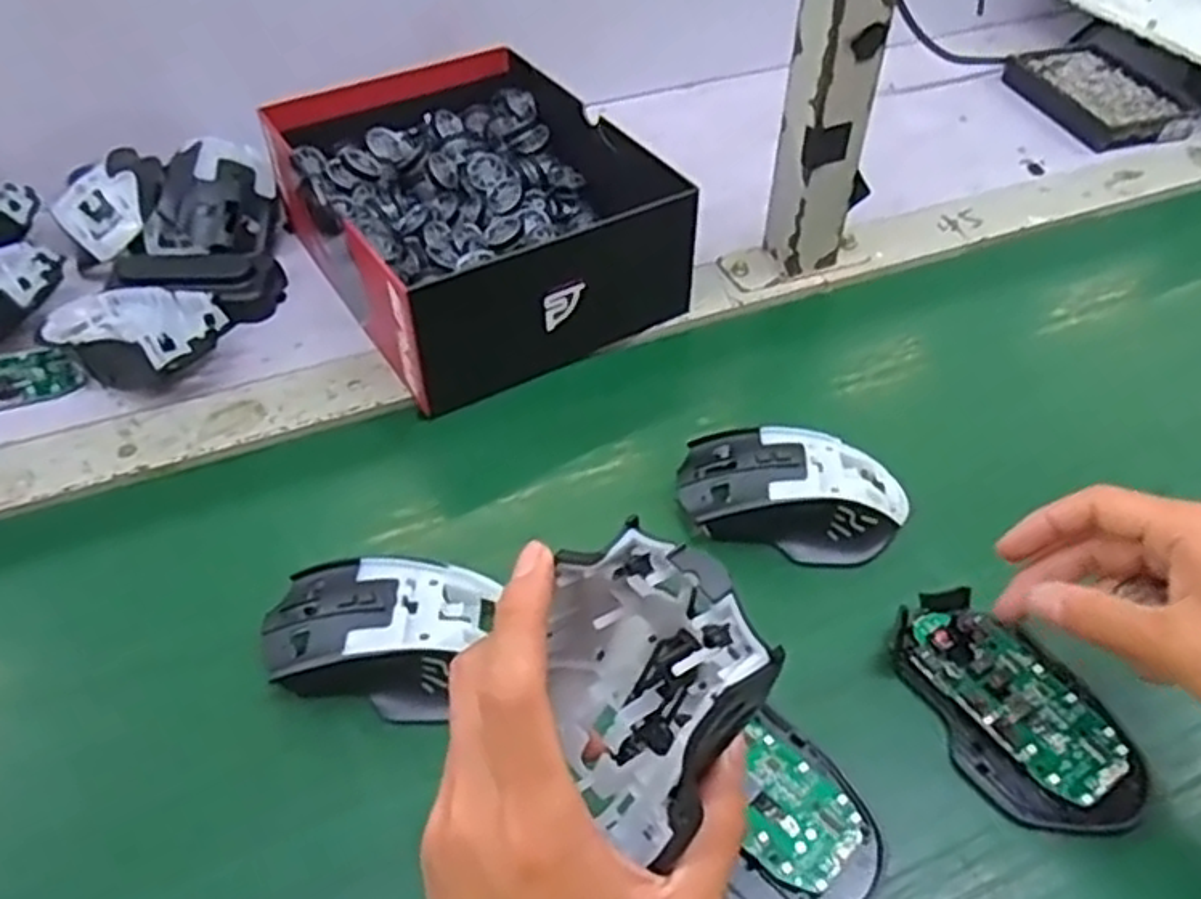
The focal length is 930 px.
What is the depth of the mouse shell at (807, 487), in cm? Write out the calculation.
Edges: (682, 461), (903, 525)
True size ≈ 11.7 cm
Apparent size = √((903 − 682)² + (525 − 461)²) = 230 px
Depth = focal length × true size / apparent size = 930 × 11.7 / 230 = 47.3 cm
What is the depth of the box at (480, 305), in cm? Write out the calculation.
Edges: (353, 316), (691, 182)
True size ≈ 23.6 cm
Apparent size = √((691 − 353)² + (316 − 182)²) = 364 px
Depth = focal length × true size / apparent size = 930 × 23.6 / 364 = 60.3 cm
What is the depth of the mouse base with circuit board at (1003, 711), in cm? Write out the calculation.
Edges: (901, 606), (1127, 830)
True size ≈ 13.9 cm
Apparent size = √((1127 − 901)² + (830 − 606)²) = 318 px
Depth = focal length × true size / apparent size = 930 × 13.9 / 318 = 40.7 cm
